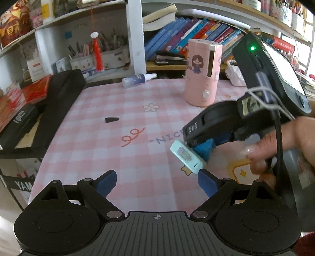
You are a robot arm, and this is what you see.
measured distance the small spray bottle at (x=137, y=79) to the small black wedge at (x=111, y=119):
18.9 cm.
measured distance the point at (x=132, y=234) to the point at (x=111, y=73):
61.7 cm.
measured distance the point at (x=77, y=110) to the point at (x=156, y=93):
23.2 cm.
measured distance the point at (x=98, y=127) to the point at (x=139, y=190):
18.1 cm.
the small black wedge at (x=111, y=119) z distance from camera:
32.5 cm.
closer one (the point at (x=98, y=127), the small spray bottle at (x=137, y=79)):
The point at (x=98, y=127).
